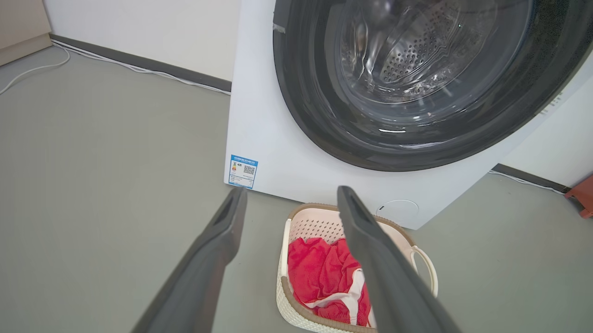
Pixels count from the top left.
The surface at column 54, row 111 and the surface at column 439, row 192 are 1.23 meters apart.
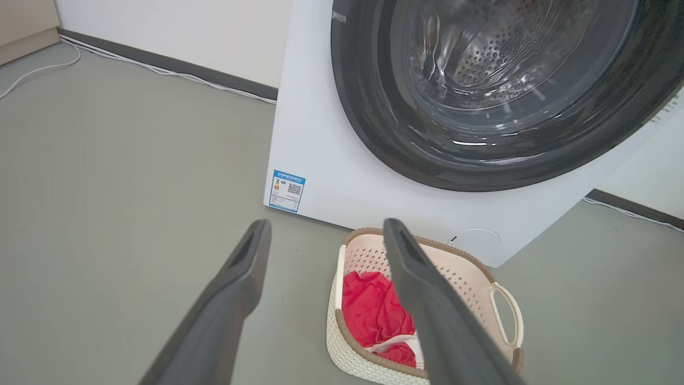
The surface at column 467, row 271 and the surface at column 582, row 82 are 0.37 meters apart.
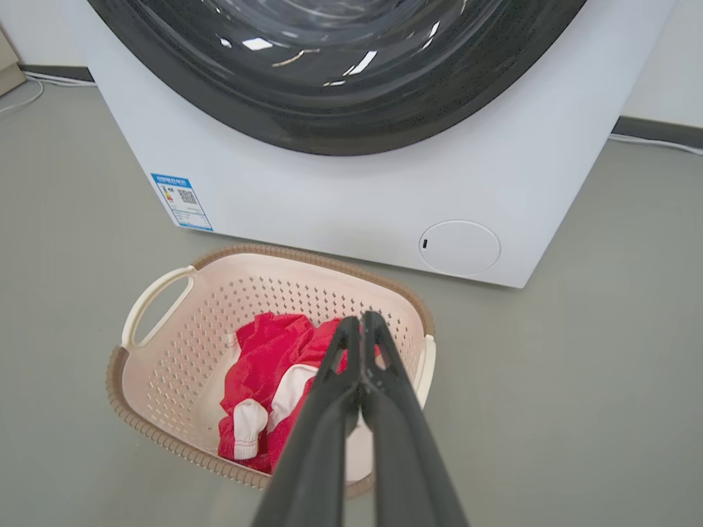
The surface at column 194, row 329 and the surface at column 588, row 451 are 0.51 meters apart.
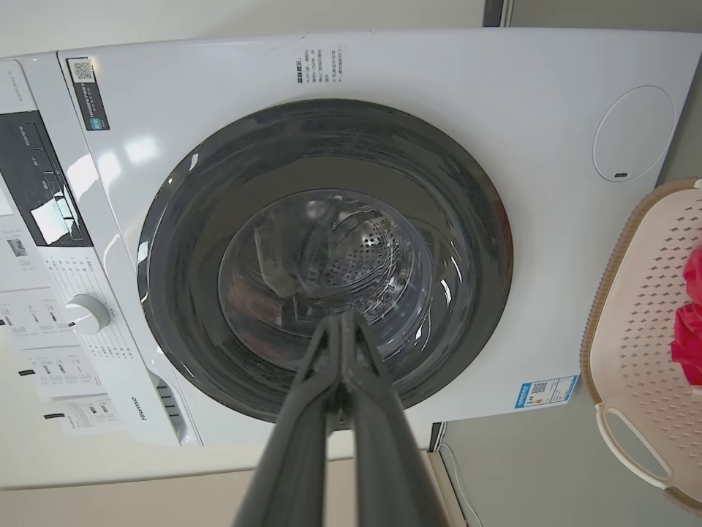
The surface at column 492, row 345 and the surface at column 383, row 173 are 0.36 meters apart.
